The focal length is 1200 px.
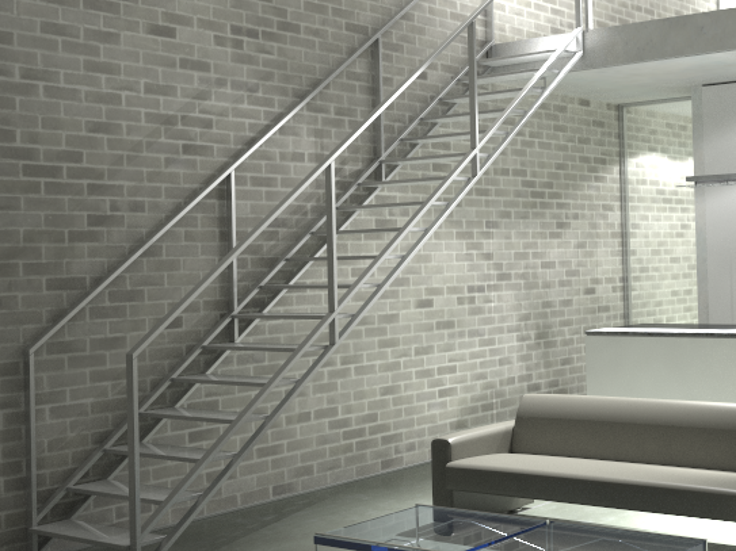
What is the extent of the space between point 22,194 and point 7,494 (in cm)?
158

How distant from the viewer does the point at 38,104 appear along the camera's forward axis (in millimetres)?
6704

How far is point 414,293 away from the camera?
29.8 feet

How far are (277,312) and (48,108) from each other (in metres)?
2.06

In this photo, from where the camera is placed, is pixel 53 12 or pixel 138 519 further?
pixel 53 12

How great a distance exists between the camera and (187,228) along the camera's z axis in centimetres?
746

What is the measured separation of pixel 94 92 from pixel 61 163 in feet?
1.53

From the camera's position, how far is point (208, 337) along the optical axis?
24.6 feet

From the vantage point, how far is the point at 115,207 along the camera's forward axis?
7076 mm

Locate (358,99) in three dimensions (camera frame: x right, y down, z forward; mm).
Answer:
(-65, -1263, 8627)

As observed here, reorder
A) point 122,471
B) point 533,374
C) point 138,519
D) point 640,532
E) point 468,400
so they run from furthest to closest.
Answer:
point 533,374 > point 468,400 > point 122,471 > point 138,519 > point 640,532

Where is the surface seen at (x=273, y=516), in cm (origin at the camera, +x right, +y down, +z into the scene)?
(-57, 147, 749)

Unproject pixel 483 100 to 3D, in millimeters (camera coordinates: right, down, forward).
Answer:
(894, -1359, 9264)

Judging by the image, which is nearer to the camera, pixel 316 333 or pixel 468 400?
pixel 316 333

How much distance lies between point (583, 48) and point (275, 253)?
120 inches

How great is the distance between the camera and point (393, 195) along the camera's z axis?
8.91 m

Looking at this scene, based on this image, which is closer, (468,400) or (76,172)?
(76,172)

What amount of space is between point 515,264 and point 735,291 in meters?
1.90

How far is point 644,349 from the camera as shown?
8.50 meters

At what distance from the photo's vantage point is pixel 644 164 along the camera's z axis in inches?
443

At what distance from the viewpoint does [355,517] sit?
7.34 m

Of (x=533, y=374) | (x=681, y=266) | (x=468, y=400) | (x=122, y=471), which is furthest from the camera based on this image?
(x=681, y=266)

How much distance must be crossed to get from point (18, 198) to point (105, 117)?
28.8 inches
